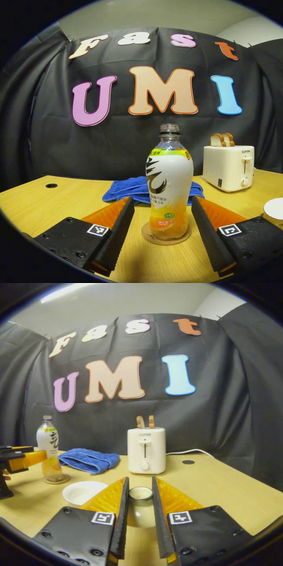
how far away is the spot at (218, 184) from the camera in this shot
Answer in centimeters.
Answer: 32 centimeters
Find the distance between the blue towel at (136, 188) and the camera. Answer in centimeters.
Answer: 34 centimeters
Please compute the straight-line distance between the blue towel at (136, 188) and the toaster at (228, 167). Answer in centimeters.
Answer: 28 centimeters
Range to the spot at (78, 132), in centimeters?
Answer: 63 centimeters
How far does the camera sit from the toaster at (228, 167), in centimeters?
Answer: 29 centimeters
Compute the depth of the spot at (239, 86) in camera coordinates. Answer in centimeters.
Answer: 53 centimeters
